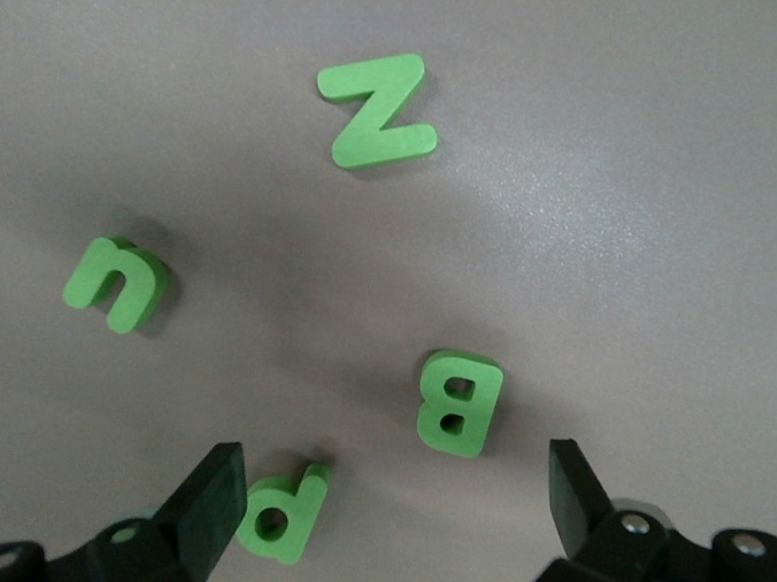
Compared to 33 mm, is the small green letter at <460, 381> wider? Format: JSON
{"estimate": false}
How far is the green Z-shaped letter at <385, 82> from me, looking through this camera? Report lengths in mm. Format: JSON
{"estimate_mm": 149}
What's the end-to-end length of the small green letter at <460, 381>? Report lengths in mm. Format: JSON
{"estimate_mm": 32}
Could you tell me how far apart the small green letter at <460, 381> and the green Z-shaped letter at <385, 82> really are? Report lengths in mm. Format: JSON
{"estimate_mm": 94}
